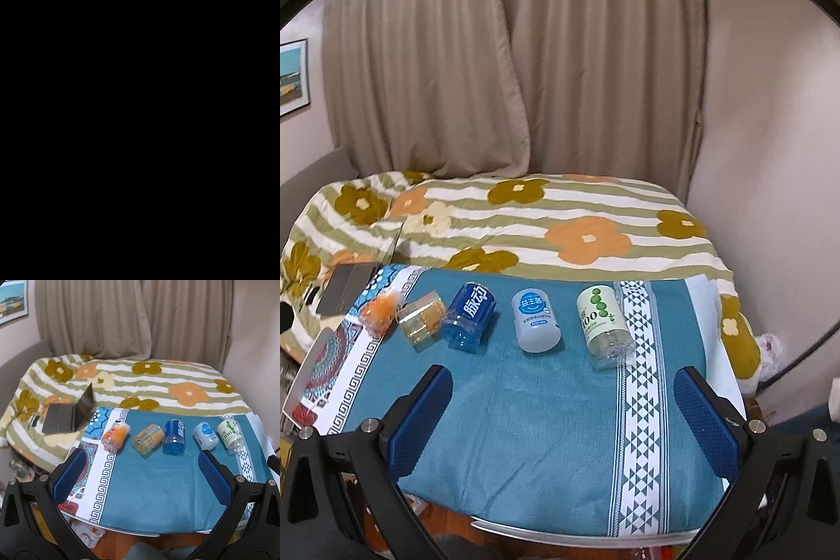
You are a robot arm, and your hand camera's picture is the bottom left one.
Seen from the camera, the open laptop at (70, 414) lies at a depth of 0.78m.
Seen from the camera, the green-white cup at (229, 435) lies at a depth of 0.35m.
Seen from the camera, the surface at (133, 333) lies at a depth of 1.14m.
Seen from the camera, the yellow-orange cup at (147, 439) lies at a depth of 0.35m.
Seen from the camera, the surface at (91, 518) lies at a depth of 0.25m.
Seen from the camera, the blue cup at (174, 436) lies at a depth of 0.35m.
